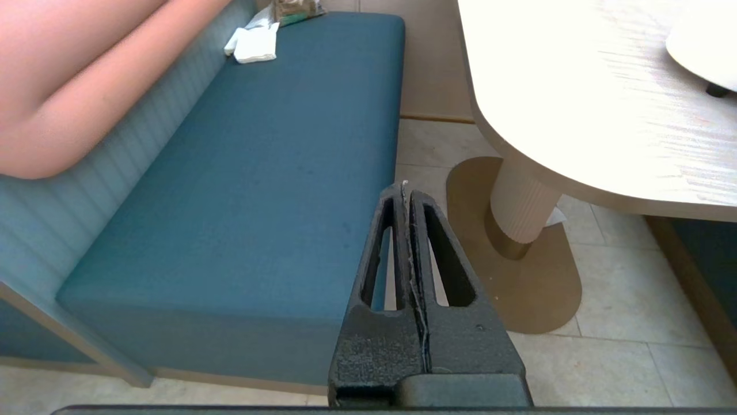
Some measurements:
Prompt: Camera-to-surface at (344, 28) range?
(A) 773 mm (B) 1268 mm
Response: (B)

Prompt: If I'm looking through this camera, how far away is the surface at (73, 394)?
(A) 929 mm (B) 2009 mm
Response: (A)

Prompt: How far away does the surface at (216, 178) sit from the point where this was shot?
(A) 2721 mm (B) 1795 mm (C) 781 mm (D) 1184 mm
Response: (C)

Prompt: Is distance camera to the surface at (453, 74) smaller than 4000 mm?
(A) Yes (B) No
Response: (A)

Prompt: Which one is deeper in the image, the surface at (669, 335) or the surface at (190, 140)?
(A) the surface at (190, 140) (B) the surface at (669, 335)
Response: (B)

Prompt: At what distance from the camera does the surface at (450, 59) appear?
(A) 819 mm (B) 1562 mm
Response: (B)

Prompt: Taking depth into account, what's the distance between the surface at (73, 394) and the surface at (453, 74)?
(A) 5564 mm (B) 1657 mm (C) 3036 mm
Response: (B)

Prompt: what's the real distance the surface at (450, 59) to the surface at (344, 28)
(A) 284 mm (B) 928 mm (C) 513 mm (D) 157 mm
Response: (C)

